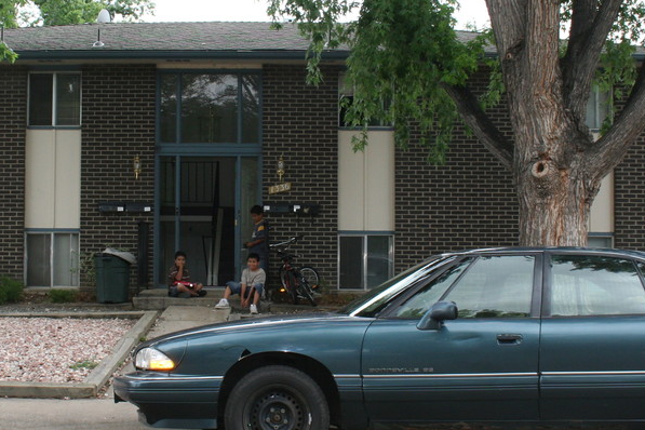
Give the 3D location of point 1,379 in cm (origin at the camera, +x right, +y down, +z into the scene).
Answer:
(-314, 162, 902)

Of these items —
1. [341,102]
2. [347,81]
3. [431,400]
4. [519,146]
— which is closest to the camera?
[431,400]

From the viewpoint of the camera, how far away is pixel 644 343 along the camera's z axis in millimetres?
6762

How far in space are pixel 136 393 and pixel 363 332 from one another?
1.66 meters

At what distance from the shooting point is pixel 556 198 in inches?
375

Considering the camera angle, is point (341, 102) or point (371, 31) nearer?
point (371, 31)

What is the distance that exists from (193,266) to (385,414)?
11.5 metres

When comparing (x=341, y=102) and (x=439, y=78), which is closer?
(x=439, y=78)

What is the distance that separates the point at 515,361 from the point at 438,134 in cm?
707

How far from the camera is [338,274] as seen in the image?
16.4 meters

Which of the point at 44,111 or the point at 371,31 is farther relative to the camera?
the point at 44,111

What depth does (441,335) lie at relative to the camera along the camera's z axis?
6.66 m

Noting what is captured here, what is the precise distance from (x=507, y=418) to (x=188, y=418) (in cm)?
222

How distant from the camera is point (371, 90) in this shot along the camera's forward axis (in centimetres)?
1181

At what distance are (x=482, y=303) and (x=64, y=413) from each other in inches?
146

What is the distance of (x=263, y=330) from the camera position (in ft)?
21.9

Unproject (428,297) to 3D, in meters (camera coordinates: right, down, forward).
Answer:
(0.76, 0.59, 6.87)

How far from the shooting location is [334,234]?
16.2m

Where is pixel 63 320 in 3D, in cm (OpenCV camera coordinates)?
(-377, 153, 1343)

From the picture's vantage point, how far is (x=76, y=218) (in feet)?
53.2

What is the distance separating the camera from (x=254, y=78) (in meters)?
16.5

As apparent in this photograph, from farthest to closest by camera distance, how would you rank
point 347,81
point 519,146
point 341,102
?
point 341,102 > point 347,81 > point 519,146

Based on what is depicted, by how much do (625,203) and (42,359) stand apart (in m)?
10.6
